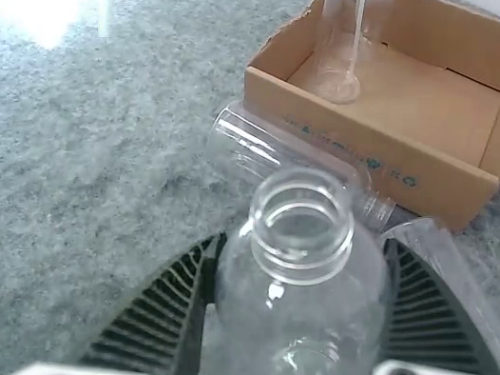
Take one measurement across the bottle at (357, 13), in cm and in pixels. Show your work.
Actual span ≈ 4.2 cm
Opposite edges: (324, 1), (383, 23)
Span in pixels = √((383 - 324)² + (23 - 1)²) = 63 px
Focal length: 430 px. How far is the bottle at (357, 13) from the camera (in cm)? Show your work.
Depth = focal length × actual span / span in pixels = 430 × 4.2 / 63 = 28.7 cm
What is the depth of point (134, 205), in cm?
26.0
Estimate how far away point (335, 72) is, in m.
0.344
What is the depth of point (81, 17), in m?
0.370
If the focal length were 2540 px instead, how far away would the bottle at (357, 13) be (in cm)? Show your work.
Depth = focal length × actual span / span in pixels = 2540 × 4.2 / 63 = 169.3 cm
